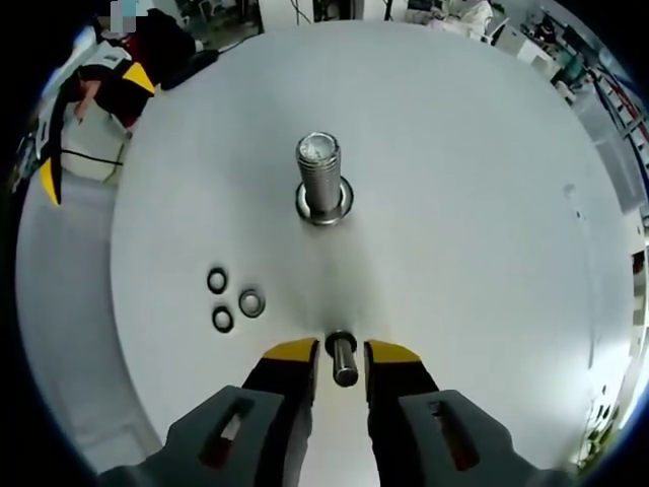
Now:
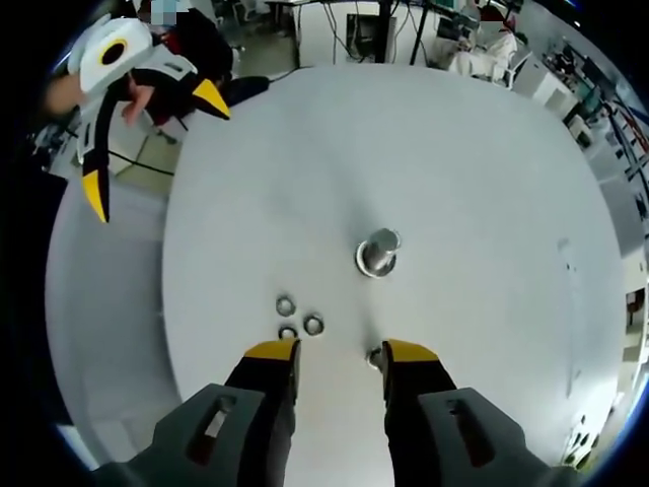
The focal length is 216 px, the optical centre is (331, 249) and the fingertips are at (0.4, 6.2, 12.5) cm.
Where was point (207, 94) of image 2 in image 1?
[136, 76]
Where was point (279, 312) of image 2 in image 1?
[211, 290]
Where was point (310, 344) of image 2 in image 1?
[251, 328]
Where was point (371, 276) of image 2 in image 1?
[323, 223]
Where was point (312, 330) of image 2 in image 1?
[249, 311]
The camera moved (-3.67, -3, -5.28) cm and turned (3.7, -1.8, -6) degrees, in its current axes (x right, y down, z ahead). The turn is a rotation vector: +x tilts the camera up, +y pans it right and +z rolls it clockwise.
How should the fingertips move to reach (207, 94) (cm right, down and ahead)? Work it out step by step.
Same point in image 1: (136, 76)
Lens distortion: too large to triangulate
Estimated depth ≈ 13.1 cm
Right of the camera ≈ -11.1 cm
Down from the camera ≈ -13.8 cm
Offset = (right, down, depth) − fingertips = (-11.1, -13.8, 13.1) − (0.4, 6.2, 12.5) = (-11.5, -20.0, 0.6) cm
Would the fingertips close on that exact spot? no
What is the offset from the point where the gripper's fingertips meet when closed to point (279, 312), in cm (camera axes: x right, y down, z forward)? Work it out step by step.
Same point in image 1: (211, 290)
Lens distortion: too large to triangulate
Estimated depth ≈ 19.2 cm
Right of the camera ≈ -4.9 cm
Down from the camera ≈ 6.0 cm
Offset = (right, down, depth) − fingertips = (-4.9, 6.0, 19.2) − (0.4, 6.2, 12.5) = (-5.3, -0.2, 6.7) cm
Would the fingertips close on that exact spot? no
